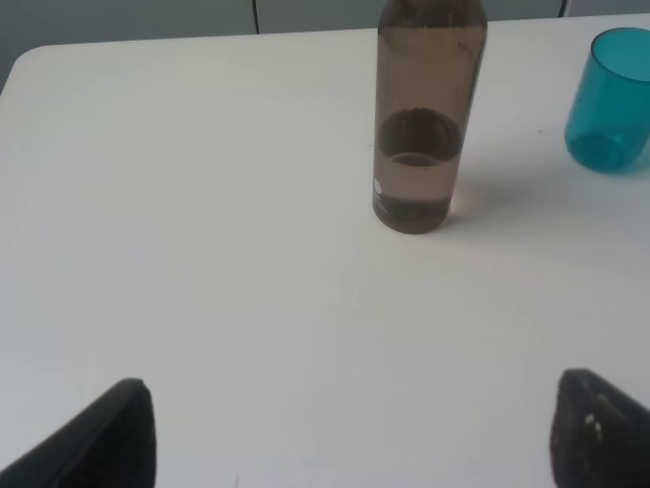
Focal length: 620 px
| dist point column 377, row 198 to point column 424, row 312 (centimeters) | 9.6 |
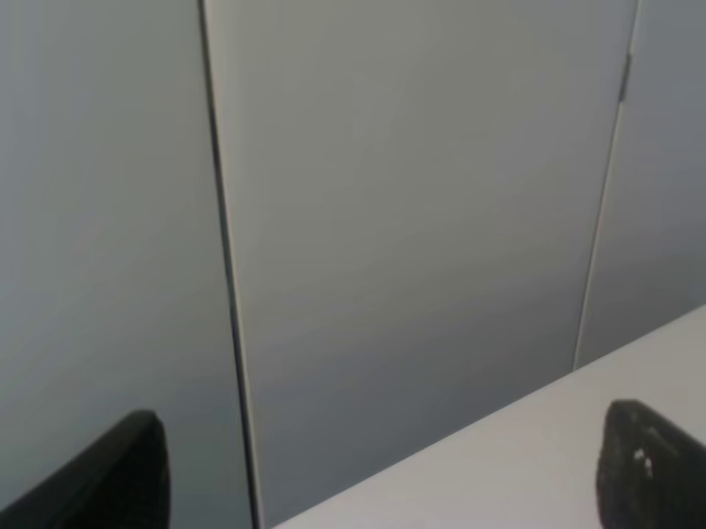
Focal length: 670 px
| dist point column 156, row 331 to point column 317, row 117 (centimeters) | 20.3 |
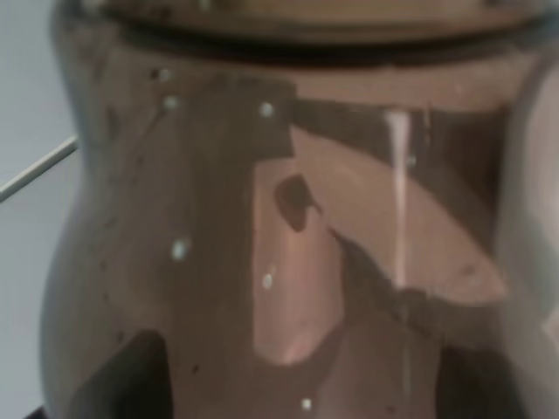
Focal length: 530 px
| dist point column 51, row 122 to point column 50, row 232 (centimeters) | 7.2 |
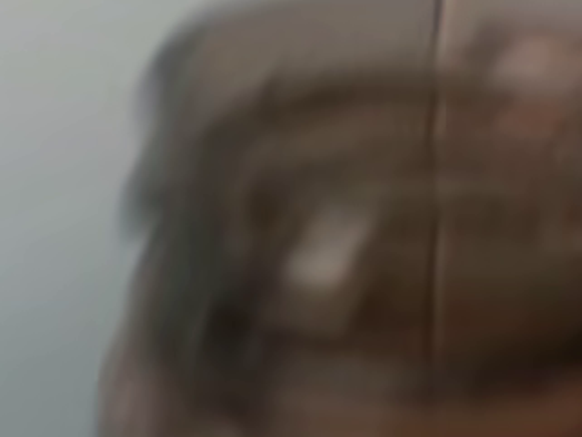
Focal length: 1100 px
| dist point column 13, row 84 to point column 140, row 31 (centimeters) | 5.0 |
